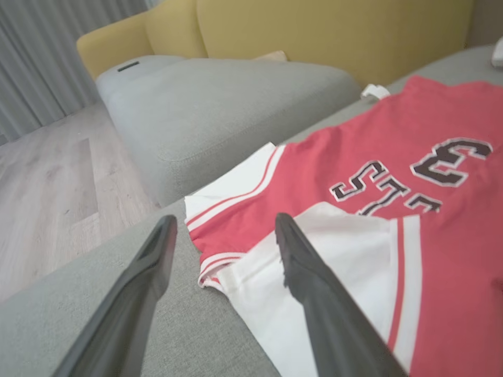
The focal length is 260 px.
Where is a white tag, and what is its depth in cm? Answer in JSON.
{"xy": [376, 90], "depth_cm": 37.9}
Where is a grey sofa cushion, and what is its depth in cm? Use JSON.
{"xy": [15, 342], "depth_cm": 23.0}
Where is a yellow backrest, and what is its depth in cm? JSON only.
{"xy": [376, 38], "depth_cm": 58.7}
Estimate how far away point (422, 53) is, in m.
0.579
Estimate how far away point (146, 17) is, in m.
2.160
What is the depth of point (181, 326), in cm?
18.8
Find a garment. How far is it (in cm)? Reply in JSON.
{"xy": [441, 270], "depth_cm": 14.5}
